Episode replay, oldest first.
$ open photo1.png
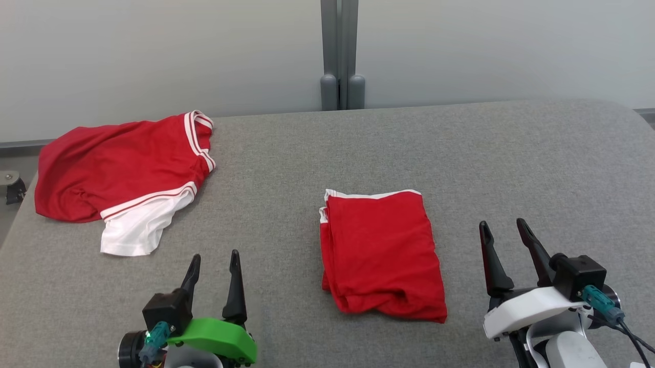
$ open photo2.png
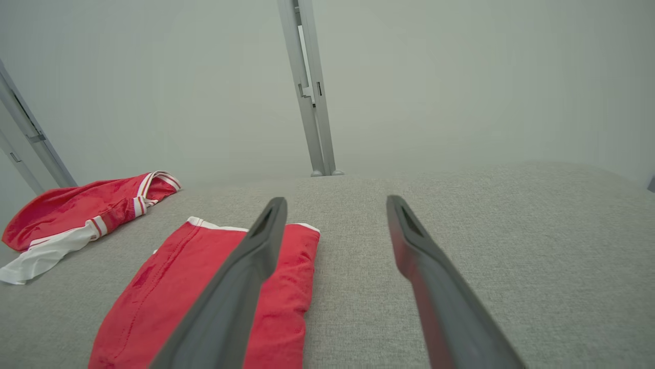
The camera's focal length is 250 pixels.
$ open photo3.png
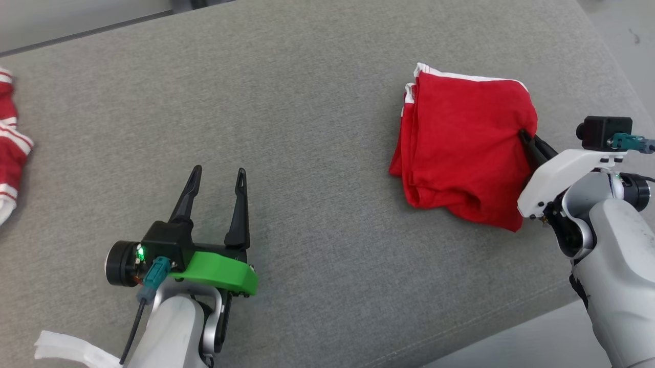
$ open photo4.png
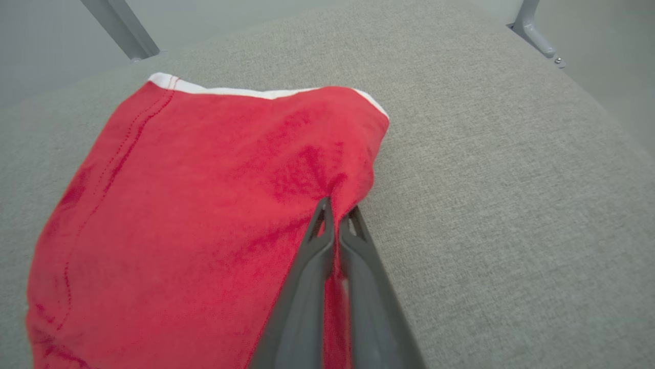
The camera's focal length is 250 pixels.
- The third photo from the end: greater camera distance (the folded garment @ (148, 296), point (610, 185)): point (610, 185)
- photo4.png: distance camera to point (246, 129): 17.0 cm
